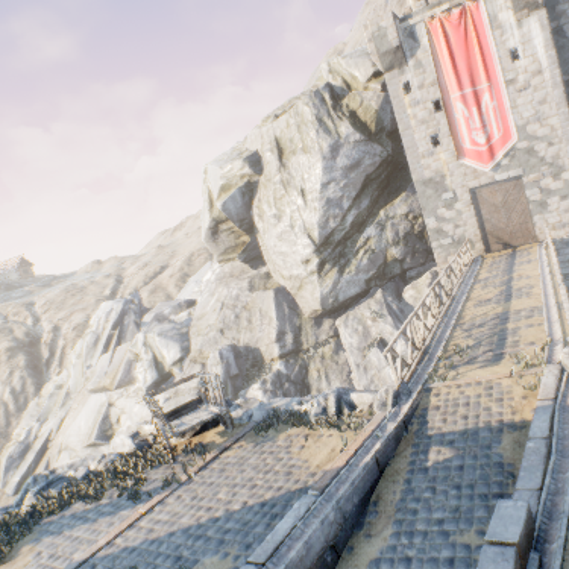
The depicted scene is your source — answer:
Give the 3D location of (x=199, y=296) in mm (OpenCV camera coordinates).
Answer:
(-6639, 945, 41630)

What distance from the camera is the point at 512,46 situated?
24.2 metres

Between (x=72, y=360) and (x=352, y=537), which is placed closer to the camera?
(x=352, y=537)

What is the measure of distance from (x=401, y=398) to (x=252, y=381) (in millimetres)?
22099

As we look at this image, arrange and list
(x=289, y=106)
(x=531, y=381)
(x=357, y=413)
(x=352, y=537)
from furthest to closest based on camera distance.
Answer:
1. (x=289, y=106)
2. (x=357, y=413)
3. (x=531, y=381)
4. (x=352, y=537)

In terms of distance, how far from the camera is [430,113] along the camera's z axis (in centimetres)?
2692

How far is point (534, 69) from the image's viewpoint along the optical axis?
78.4 feet

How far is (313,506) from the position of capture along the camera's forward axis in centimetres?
862

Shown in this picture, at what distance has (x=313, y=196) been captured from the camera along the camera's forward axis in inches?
1231

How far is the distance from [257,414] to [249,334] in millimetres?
21506

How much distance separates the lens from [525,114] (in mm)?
24594

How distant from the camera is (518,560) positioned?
533 cm

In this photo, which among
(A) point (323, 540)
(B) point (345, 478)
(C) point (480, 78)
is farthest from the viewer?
(C) point (480, 78)

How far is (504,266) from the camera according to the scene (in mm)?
22463

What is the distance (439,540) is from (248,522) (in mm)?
3412

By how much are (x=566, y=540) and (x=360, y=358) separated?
80.9 feet

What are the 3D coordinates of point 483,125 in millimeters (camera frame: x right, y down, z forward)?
(11155, -8906, 25544)

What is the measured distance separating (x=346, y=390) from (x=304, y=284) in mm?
20586

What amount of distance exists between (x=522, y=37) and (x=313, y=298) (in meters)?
19.6

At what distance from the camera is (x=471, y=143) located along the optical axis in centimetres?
2603

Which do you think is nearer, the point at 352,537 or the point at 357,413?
the point at 352,537

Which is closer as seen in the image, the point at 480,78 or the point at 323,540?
the point at 323,540

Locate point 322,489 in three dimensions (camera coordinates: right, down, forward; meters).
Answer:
(0.75, 3.72, 8.90)
